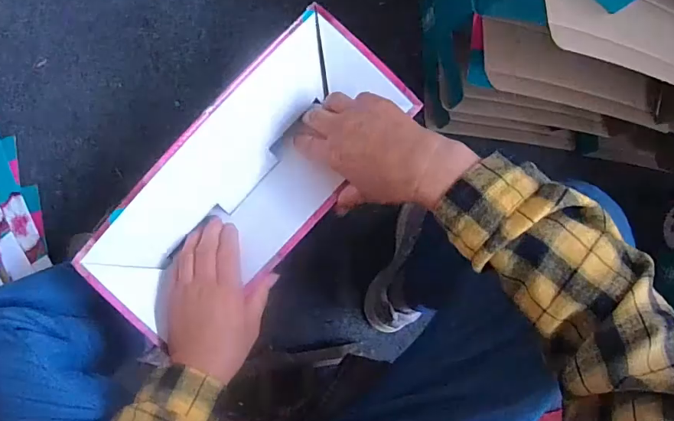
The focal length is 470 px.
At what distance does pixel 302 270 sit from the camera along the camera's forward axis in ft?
2.47

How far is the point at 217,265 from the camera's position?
1.285 feet

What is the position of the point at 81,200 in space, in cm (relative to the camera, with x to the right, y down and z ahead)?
(-42.6, -2.0, 70.9)

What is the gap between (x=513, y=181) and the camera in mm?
301

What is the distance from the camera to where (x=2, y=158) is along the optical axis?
2.087 ft

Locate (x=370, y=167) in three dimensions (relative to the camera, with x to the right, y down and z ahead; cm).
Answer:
(2.5, -3.1, 34.6)

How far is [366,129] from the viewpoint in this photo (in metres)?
0.36

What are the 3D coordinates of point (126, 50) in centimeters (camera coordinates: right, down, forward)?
(-36.0, -28.7, 73.7)

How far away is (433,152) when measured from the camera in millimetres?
321

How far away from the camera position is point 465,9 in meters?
0.56

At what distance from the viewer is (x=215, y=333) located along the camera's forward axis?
36.4cm

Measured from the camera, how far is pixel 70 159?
706 mm
